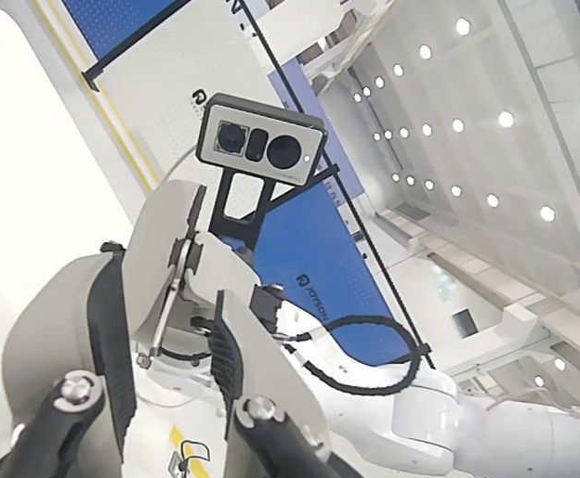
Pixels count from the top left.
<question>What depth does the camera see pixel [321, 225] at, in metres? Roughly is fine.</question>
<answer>3.3</answer>
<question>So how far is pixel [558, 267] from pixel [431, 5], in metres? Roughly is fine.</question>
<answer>4.3</answer>
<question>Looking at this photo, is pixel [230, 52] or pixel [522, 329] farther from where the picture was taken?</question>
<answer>pixel [522, 329]</answer>
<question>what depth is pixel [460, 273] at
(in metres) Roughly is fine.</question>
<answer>7.6</answer>
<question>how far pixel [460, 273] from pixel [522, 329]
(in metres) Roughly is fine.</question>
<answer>1.4</answer>
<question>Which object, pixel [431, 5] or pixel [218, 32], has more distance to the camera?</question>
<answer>pixel [431, 5]</answer>
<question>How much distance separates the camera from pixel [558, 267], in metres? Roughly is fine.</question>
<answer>7.4</answer>
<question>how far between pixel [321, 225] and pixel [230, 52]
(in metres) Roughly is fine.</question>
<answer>1.3</answer>
